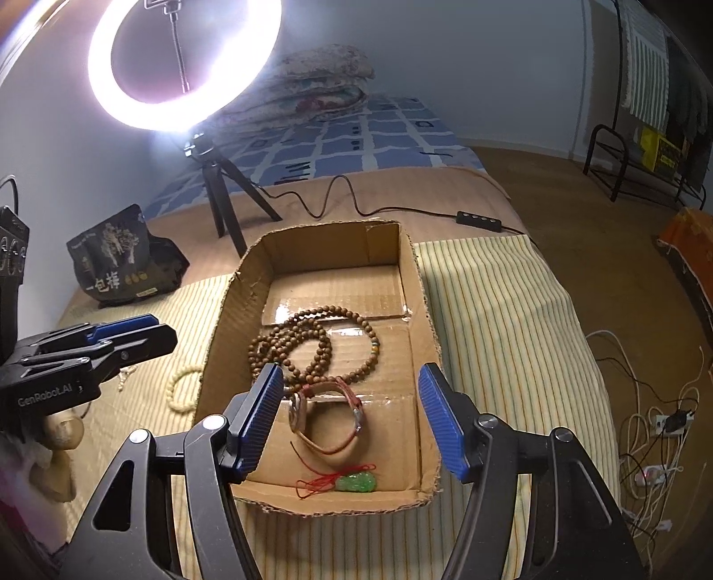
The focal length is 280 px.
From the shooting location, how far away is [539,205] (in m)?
0.93

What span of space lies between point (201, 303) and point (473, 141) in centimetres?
167.5

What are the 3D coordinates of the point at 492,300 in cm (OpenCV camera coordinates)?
(15.0, 0.4, 26.4)

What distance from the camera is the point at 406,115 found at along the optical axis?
0.87 meters

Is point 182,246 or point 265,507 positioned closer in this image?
point 265,507

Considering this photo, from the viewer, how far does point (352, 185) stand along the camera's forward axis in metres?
0.47

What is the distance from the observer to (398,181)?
1.537 feet

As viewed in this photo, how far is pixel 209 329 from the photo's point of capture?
301mm

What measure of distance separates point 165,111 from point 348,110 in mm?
872

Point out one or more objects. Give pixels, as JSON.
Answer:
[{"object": "reddish-brown strap bracelet", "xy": [330, 420]}]

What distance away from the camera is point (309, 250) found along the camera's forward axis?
1.015 feet

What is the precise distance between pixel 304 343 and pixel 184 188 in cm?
74.7

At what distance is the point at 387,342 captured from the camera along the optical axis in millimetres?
255

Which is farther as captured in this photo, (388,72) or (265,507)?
(388,72)

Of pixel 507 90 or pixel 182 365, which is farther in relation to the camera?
pixel 507 90

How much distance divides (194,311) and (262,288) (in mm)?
112

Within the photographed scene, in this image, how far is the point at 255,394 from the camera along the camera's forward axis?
0.09 metres

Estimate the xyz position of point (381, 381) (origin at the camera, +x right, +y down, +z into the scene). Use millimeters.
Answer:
(26, 74, 231)
